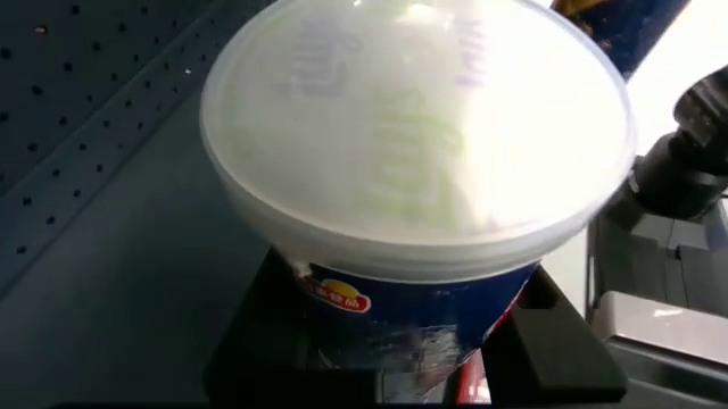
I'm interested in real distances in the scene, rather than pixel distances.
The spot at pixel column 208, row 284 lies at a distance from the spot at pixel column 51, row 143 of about 5.5 in.
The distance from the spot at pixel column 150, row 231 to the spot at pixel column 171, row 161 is 2.6 in.
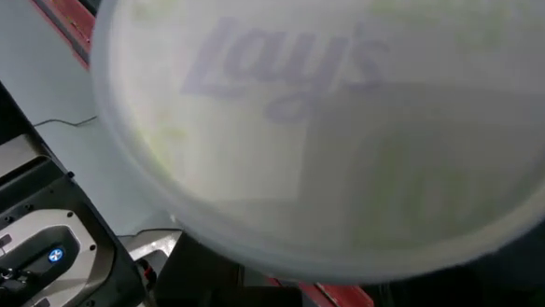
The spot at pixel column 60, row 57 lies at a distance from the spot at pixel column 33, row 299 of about 58.8 in.
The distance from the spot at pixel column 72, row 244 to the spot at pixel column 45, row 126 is 49.4 in.
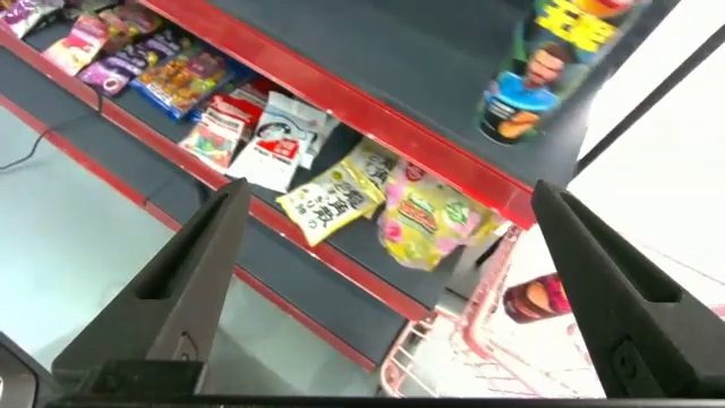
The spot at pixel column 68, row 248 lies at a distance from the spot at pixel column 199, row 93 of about 28.7 in.
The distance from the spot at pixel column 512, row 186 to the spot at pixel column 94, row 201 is 52.6 in.
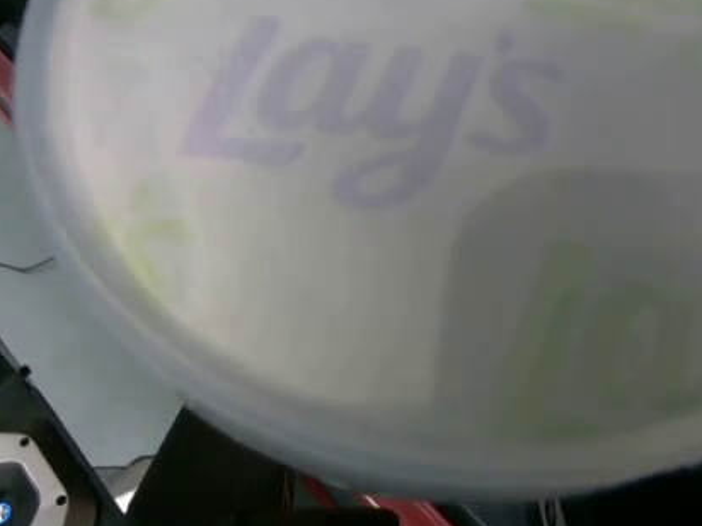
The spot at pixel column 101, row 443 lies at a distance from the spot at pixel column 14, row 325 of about 15.7 in.
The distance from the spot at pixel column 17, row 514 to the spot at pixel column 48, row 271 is 44.7 in.
